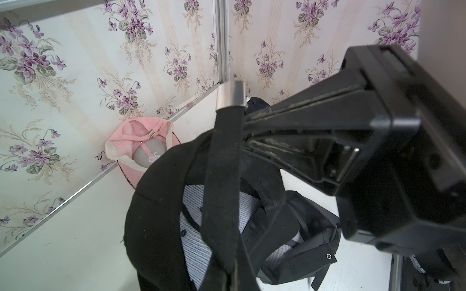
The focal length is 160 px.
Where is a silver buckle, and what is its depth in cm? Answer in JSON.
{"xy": [230, 94], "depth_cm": 9.8}
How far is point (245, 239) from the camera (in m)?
0.176
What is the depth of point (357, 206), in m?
0.090
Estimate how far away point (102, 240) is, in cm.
38.5
